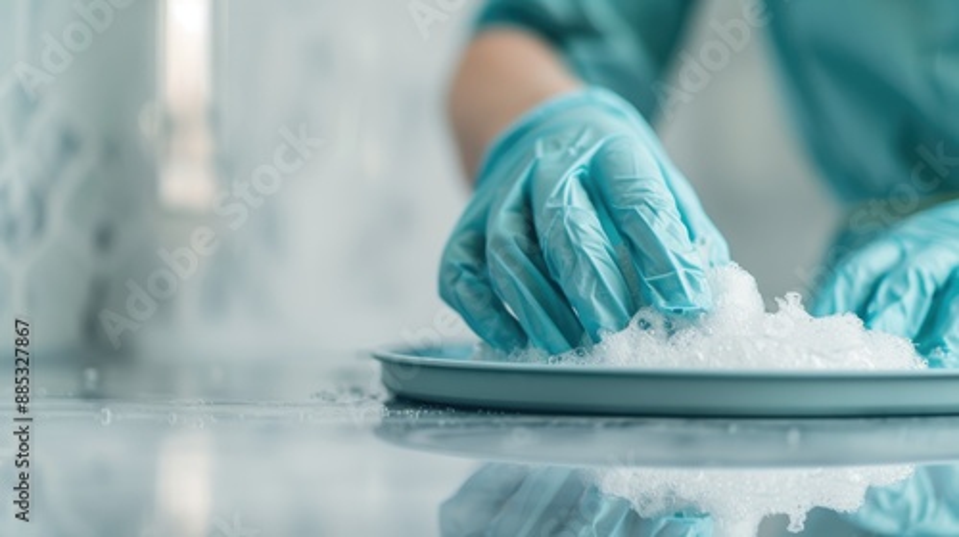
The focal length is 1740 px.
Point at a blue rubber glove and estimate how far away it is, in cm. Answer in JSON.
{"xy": [578, 231], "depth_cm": 61.2}
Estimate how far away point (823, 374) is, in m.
0.55
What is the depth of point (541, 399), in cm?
57.2
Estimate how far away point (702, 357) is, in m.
0.57
